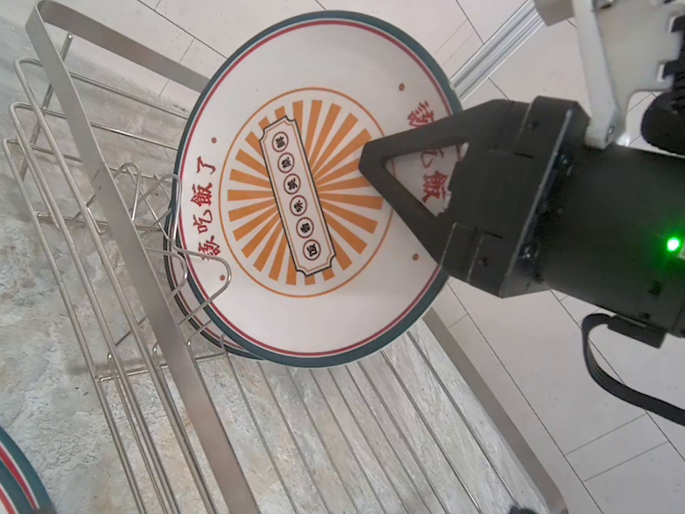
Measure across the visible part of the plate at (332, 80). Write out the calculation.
Actual size: about 18.7 cm
Opposite edges: (297, 364), (327, 12)
Size in pixels = sqrt((327 - 297)^2 + (364 - 12)^2) = 353 px
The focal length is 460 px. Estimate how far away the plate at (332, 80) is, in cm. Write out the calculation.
Distance = focal length * actual size / size in pixels = 460 * 18.7 / 353 = 24.4 cm
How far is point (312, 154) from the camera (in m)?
0.275
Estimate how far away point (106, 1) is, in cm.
50.4
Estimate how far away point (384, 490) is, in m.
0.404
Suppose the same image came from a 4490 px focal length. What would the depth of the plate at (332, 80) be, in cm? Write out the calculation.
Distance = focal length * actual size / size in pixels = 4490 * 18.7 / 353 = 237.9 cm
